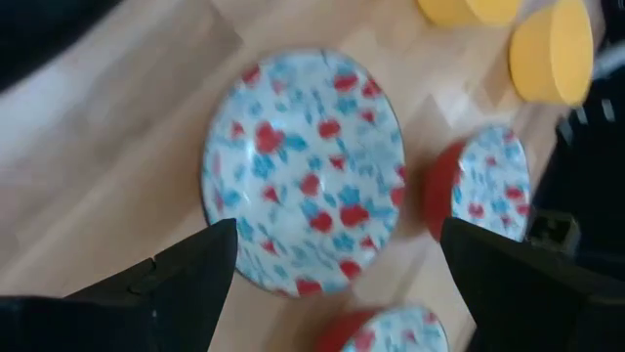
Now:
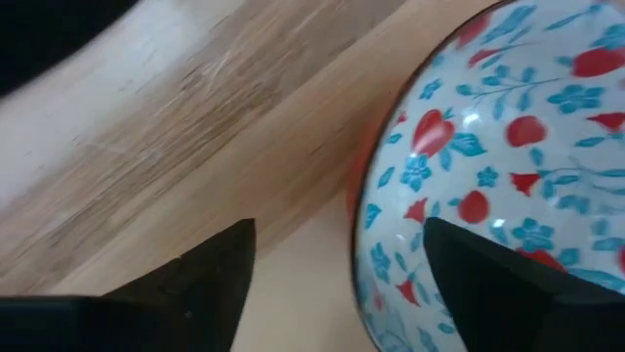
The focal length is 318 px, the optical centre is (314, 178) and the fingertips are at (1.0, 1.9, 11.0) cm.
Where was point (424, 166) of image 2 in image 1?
[267, 160]
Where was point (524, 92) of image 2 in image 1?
[319, 104]
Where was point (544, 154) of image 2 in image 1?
[343, 141]
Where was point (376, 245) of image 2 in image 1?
[241, 220]
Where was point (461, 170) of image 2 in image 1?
[295, 161]
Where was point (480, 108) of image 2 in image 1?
[297, 117]
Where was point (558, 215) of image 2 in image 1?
[360, 180]
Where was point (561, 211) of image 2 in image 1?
[361, 177]
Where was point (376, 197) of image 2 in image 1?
[235, 185]
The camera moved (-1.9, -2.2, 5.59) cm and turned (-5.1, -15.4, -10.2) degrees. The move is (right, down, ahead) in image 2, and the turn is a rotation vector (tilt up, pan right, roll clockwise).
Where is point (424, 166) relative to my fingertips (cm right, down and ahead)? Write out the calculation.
In image 1: (267, 160)
Lens distortion: small
With the camera's turn undone = (267, 160) rotated by (5.1, 15.4, 10.2) degrees = (359, 131)
Disparity in x = 359 - 424 = -65 px
Pixels from centre = 359 - 314 = 45 px
Depth = (focal length * move right - pixels from centre * move ahead) / disparity = (318 * (-1.9) - 45 * 5.59) / (-65) = (-604.2 - 251.55) / (-65) = -855.75 / (-65) = 13.2 cm
Right of the camera = (x - centre x) * depth / focal length = (424 - 314) * 13.2 / 318 = 4.6 cm
Down from the camera = (y - centre y) * depth / focal length = (166 - 178) * 13.2 / 318 = -0.5 cm
From the fingertips = (right, down, depth) - fingertips = (4.6, -0.5, 13.2) - (1.0, 1.9, 11.0) = (3.6, -2.4, 2.2) cm
If I closed now, would that point be between the fingertips? no
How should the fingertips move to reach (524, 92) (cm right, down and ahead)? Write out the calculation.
In image 1: (319, 104)
Lens distortion: small
With the camera's turn undone = (319, 104) rotated by (5.1, 15.4, 10.2) degrees = (425, 79)
Disparity in x = 425 - 524 = -99 px
Pixels from centre = 425 - 314 = 111 px
Depth = (focal length * move right - pixels from centre * move ahead) / disparity = (318 * (-1.9) - 111 * 5.59) / (-99) = (-604.2 - 620.49) / (-99) = -1224.69 / (-99) = 12.4 cm
Right of the camera ≈ 8.4 cm
Down from the camera ≈ -3.4 cm
From the fingertips = (right, down, depth) - fingertips = (8.4, -3.4, 12.4) - (1.0, 1.9, 11.0) = (7.4, -5.3, 1.4) cm
If I closed now, would that point be between the fingertips? no
